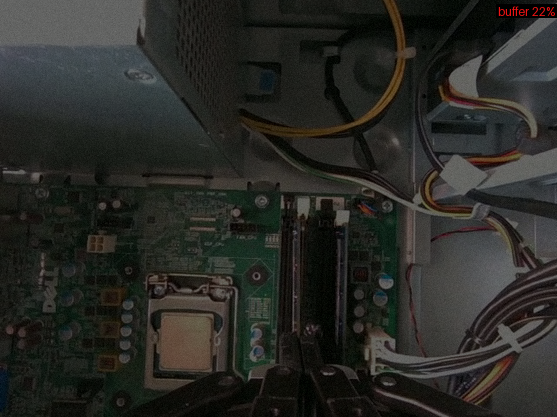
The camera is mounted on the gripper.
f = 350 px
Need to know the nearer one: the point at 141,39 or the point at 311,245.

The point at 141,39

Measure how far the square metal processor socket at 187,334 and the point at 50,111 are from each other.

5.3 inches

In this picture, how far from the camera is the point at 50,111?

4.1 inches

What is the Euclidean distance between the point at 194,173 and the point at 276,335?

4.1 inches

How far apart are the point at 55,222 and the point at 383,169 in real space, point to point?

7.9 inches

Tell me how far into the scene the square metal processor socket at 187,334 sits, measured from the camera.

7.6 inches

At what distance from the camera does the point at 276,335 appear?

7.5 inches

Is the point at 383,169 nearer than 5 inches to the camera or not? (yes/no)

No

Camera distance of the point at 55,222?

8.0 inches

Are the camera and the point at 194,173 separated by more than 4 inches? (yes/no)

Yes

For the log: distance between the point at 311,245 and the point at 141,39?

5.6 inches

